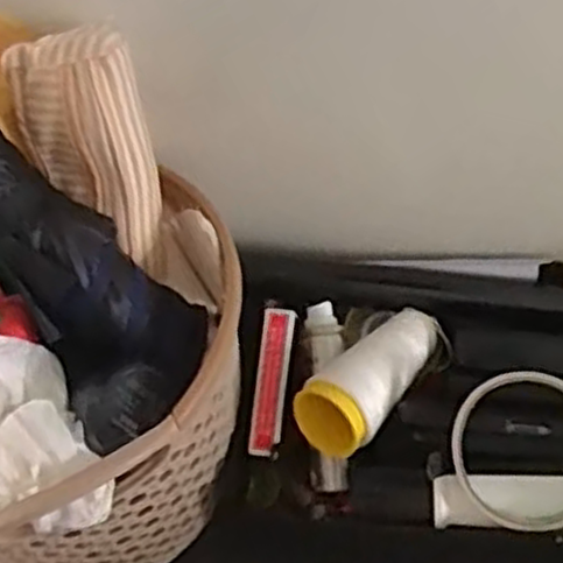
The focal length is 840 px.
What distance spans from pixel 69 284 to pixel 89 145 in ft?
0.252

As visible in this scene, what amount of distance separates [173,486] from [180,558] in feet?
0.380

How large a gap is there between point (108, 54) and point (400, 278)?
24.9 cm

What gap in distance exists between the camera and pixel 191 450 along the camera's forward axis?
476mm

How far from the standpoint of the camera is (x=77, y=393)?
1.488 feet

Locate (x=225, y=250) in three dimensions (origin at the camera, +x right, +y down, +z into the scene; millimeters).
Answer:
(-32, -20, 482)

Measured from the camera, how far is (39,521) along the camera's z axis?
416 millimetres

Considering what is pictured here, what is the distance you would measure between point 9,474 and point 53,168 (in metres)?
0.168

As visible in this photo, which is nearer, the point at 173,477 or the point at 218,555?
the point at 173,477

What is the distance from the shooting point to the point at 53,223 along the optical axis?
0.444 m

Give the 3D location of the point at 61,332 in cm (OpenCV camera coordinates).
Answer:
(-11.7, 2.5, 45.4)

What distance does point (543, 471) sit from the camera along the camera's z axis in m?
0.498

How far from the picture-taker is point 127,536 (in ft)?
1.597

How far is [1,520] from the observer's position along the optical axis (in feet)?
1.329

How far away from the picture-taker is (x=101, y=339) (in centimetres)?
45.4

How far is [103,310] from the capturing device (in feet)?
1.488

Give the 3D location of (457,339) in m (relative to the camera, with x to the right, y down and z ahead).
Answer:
(0.113, 0.035, 0.552)

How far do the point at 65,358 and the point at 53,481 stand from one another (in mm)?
72

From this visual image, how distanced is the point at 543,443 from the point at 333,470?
0.128m
